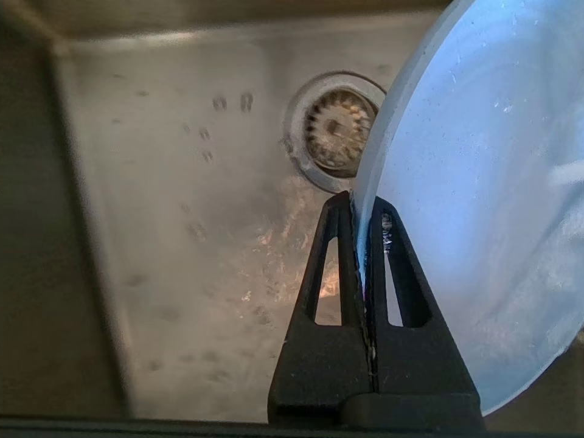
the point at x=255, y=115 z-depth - 36.3 centimetres
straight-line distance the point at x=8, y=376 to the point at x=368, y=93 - 34.4 centimetres
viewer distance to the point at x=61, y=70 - 32.9 centimetres
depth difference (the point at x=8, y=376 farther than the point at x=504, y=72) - 4.6 centimetres
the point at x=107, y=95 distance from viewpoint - 33.9 centimetres
